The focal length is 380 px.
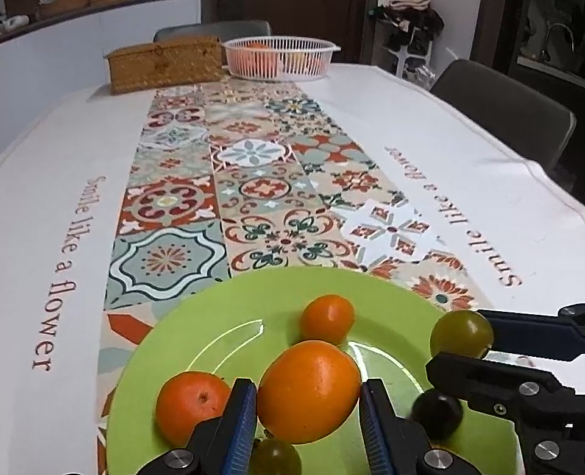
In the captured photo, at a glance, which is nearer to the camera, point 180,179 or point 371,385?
point 371,385

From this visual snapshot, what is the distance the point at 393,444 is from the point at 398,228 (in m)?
0.28

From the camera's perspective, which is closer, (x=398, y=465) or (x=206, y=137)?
(x=398, y=465)

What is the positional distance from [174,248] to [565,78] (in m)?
2.45

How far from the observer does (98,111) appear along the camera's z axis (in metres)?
0.65

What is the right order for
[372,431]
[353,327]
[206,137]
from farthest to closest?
[206,137]
[353,327]
[372,431]

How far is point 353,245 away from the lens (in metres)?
0.32

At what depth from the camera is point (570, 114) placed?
470mm

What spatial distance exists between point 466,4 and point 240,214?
1.90 m

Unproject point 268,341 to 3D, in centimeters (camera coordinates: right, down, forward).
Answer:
(-1.5, 6.4, 22.4)

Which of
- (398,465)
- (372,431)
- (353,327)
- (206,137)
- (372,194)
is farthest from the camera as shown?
(206,137)

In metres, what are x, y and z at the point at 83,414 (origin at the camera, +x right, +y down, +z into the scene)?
(-0.128, 0.101, 0.181)

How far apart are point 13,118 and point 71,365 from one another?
5.327 ft

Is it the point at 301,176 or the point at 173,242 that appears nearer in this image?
the point at 173,242

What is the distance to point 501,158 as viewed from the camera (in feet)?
1.71

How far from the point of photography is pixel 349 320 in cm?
21.8

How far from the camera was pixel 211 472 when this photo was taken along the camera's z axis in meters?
0.07

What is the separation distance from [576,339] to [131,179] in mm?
433

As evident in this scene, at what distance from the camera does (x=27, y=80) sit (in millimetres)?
1341

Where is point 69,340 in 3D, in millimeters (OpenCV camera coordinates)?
(-160, 67, 225)

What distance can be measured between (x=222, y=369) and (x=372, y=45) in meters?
2.25

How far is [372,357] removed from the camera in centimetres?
21.8

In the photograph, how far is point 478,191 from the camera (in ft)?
1.37
